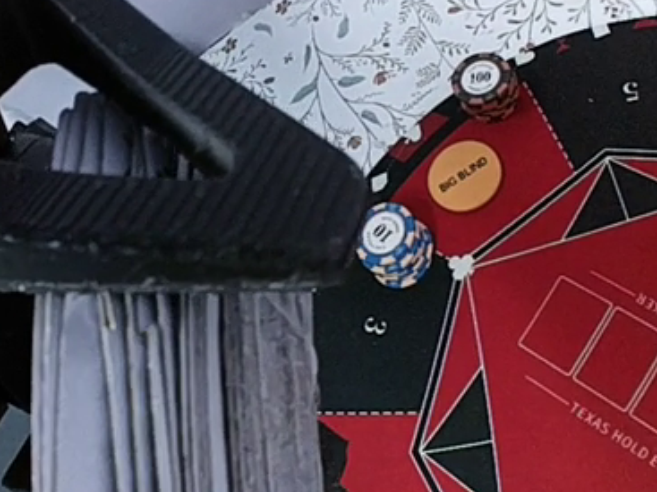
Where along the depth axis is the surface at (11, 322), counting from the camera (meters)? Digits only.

0.092

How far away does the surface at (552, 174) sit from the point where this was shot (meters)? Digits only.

0.353

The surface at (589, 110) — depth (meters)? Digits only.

0.355

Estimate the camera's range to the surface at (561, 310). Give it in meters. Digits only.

0.322

